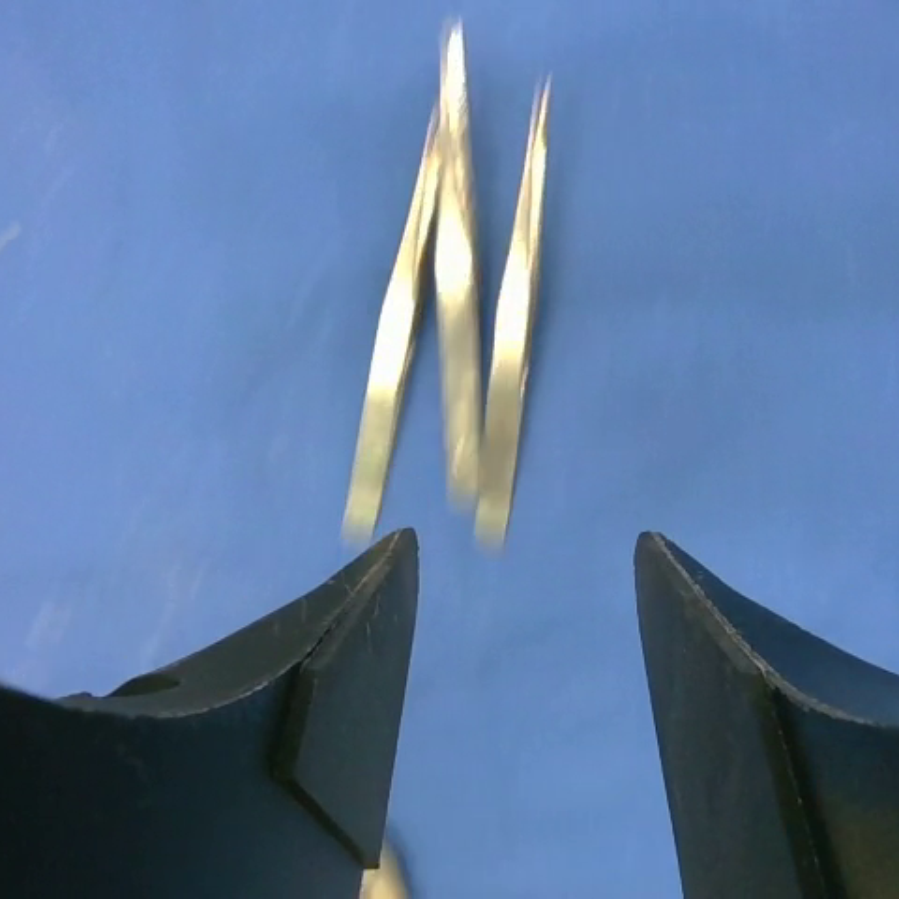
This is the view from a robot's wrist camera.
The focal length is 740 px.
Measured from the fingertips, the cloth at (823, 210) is 4.9in away.
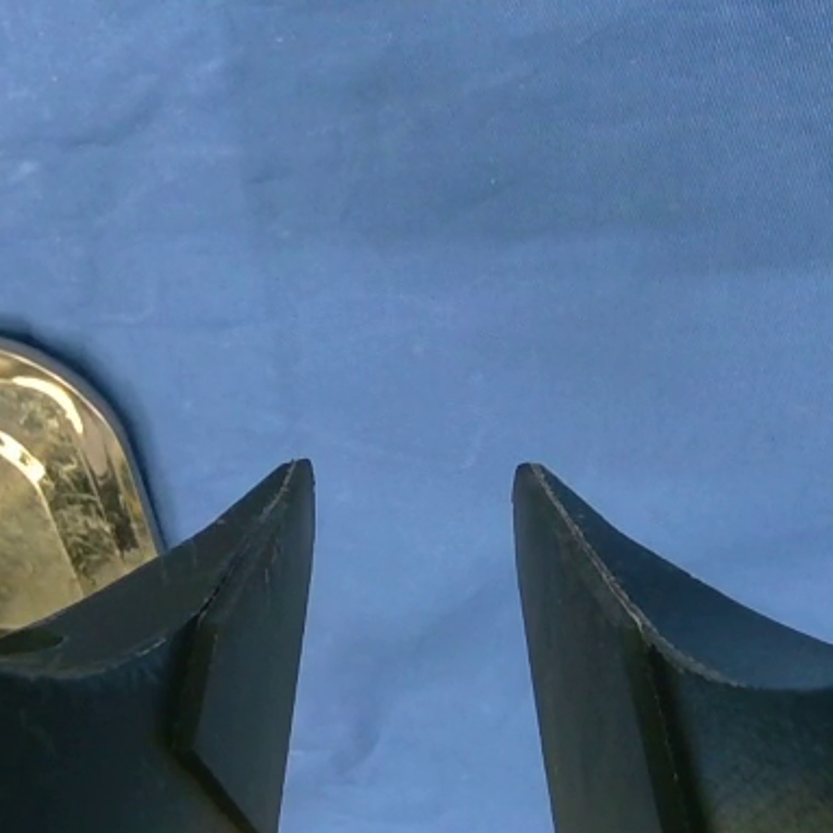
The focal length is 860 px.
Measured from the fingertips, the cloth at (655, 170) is 3.2in away.
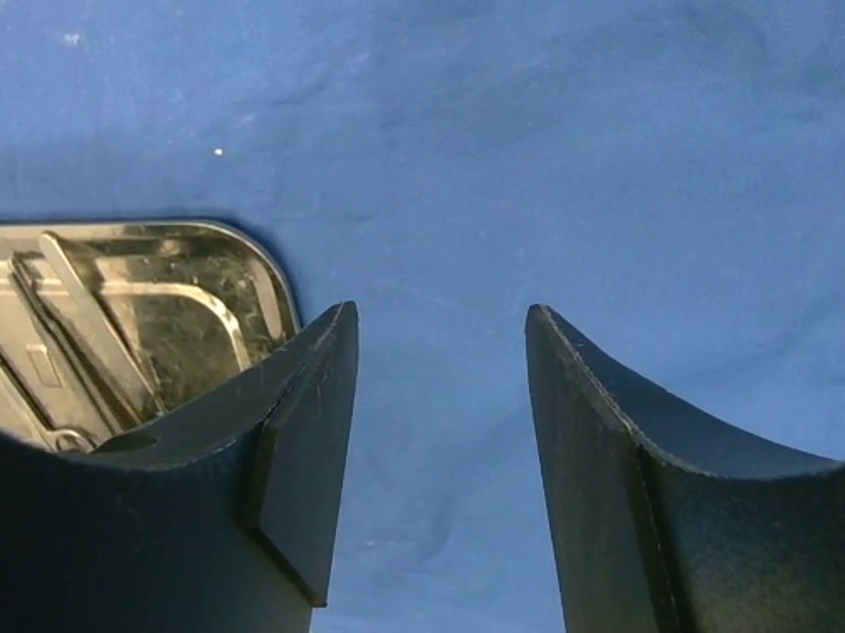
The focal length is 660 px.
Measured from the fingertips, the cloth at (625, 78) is 4.4in away.
